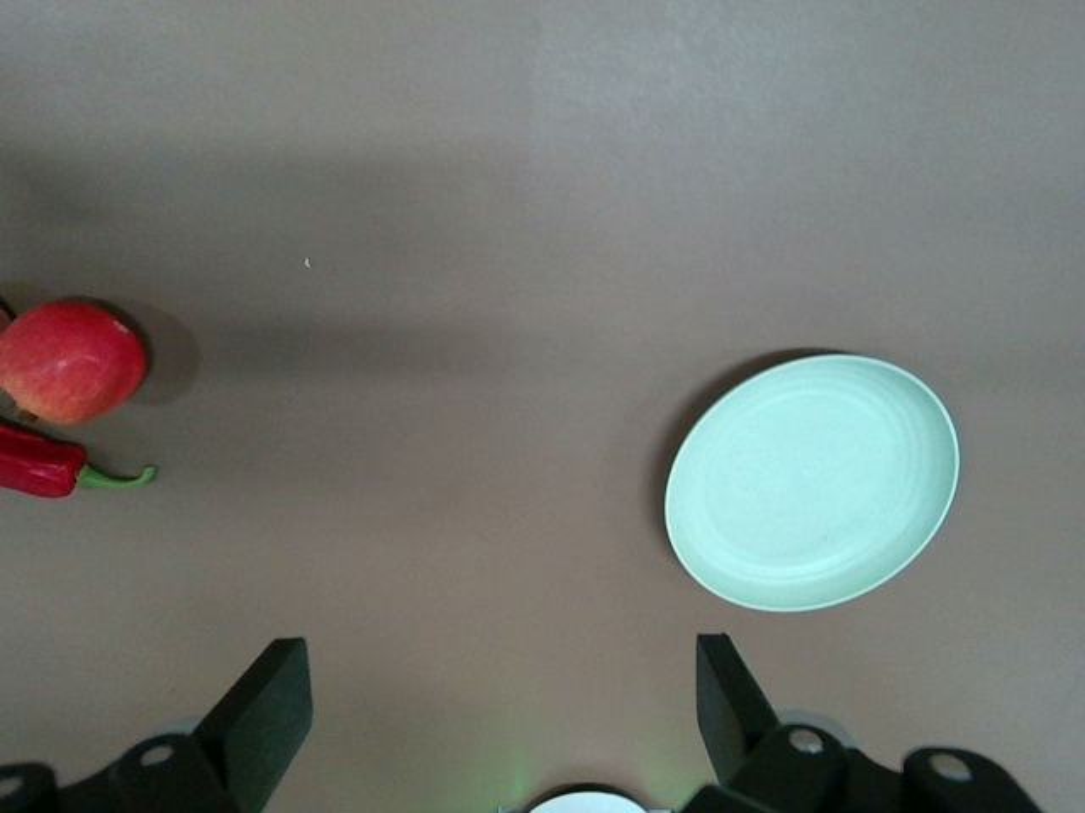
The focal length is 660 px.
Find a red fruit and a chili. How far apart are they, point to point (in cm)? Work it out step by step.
Red fruit: at (68, 359), depth ≈ 40.0 cm
Chili: at (43, 463), depth ≈ 46.5 cm
Offset in the image plane ≈ 9.6 cm
Depth offset = 46.5 - 40.0 = 6.5 cm
Straight-line distance = √(offset in the image plane² + depth offset²) = √(9.6² + 6.5²) = 11.6 cm
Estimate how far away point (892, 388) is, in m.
0.484
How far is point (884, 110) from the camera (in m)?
0.414
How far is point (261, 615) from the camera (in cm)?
56.1
